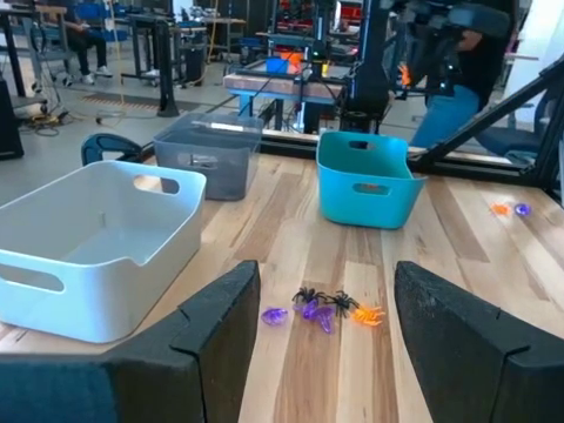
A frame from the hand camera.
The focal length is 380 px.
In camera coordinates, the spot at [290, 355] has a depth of 308mm.
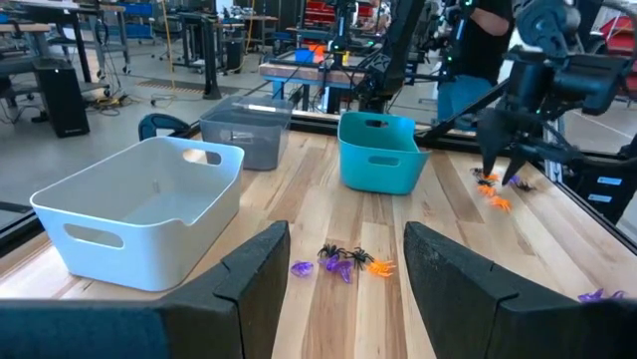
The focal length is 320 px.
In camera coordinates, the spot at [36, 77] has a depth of 2633mm.
